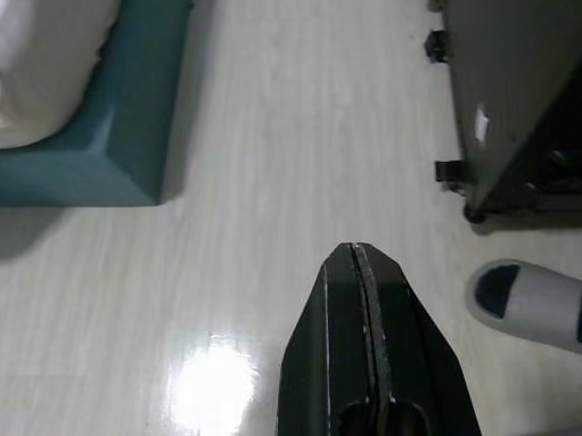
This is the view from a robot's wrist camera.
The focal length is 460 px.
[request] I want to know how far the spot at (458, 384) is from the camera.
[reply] Looks like 72 mm.
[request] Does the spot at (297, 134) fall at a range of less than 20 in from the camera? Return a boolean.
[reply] False
